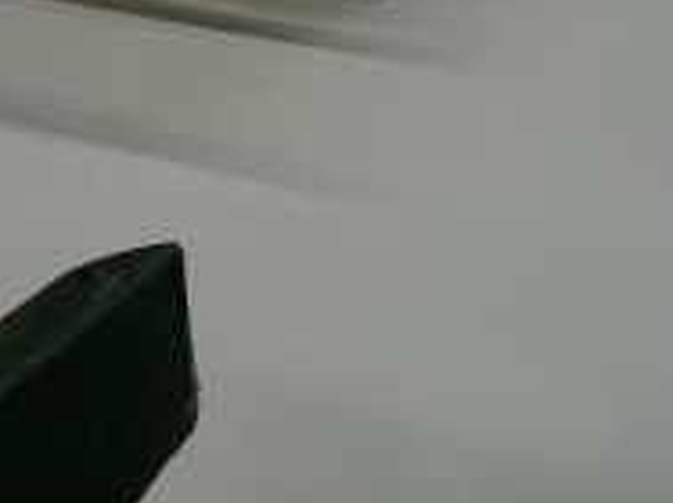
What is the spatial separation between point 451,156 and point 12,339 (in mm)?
177

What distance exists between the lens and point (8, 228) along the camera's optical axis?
0.244m

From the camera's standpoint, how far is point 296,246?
0.719ft

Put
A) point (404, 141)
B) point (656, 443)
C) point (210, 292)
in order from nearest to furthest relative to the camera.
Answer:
point (656, 443) → point (210, 292) → point (404, 141)

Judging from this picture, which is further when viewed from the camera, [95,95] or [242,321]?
[95,95]

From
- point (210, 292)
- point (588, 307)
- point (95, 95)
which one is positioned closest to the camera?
point (588, 307)

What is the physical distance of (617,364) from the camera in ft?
0.571

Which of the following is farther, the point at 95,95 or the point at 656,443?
the point at 95,95

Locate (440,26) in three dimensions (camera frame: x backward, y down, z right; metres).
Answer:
(-0.284, -0.083, 0.039)

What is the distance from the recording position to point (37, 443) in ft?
0.222

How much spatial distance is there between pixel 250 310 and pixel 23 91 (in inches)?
5.51

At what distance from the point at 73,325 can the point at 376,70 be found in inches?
8.41

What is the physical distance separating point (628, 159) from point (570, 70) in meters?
0.050

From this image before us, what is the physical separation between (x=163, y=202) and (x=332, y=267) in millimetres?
59

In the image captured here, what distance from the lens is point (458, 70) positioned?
0.265m

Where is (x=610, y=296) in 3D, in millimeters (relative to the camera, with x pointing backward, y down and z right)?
(-188, 11, 68)

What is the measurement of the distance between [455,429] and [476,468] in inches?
0.41

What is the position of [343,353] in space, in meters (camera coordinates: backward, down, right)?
(-0.192, 0.024, 0.003)

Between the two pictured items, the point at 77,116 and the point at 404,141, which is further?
the point at 77,116

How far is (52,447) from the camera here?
69 mm

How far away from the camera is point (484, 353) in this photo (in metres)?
0.184

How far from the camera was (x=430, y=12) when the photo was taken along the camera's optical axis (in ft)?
0.961

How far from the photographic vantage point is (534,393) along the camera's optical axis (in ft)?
0.569
